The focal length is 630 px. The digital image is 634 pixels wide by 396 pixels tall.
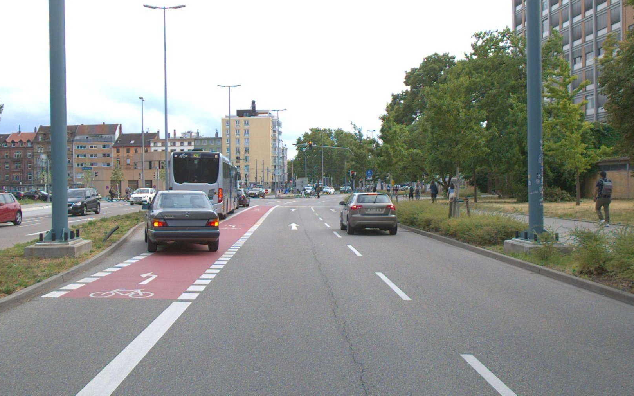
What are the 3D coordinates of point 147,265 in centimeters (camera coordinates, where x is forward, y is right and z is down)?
(1241, -334, 126)

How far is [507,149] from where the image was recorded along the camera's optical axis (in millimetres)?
42434

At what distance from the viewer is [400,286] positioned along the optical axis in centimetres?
1015

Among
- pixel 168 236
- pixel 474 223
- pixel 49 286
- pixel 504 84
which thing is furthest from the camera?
pixel 504 84

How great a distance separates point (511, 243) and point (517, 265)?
89.6 inches

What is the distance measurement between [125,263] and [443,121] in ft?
40.1

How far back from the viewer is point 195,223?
14218mm

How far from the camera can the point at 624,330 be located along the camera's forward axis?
278 inches

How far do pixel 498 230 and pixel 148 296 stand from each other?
10.4 meters

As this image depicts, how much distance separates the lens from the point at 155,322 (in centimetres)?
714

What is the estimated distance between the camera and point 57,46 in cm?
1329

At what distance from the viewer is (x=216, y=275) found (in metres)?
11.1

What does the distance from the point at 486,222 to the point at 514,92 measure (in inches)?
1121

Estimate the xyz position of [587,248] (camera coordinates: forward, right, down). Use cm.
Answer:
(1117, 472, 84)

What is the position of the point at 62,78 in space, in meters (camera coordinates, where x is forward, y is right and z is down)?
(13.35, -5.45, -2.45)

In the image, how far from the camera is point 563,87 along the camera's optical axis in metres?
36.8

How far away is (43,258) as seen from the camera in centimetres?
1267

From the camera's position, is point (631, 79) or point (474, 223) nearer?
point (474, 223)

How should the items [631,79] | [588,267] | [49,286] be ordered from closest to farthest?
1. [49,286]
2. [588,267]
3. [631,79]

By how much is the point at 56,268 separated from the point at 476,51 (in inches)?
1486

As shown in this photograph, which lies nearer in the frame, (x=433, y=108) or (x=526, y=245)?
(x=526, y=245)

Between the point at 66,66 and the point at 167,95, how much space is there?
86.4 feet

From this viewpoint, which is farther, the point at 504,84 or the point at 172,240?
the point at 504,84
